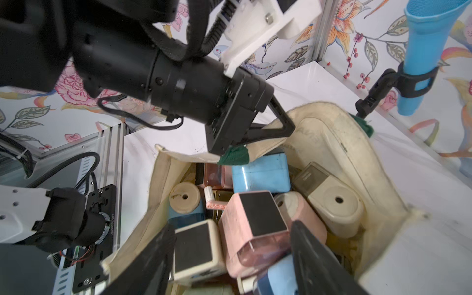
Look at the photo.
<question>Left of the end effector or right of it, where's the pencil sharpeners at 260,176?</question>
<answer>right</answer>
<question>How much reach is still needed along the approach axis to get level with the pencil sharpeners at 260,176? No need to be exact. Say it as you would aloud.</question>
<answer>eleven centimetres</answer>
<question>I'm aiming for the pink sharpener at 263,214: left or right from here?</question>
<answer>right</answer>
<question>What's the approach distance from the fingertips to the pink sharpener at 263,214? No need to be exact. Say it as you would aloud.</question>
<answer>six centimetres</answer>
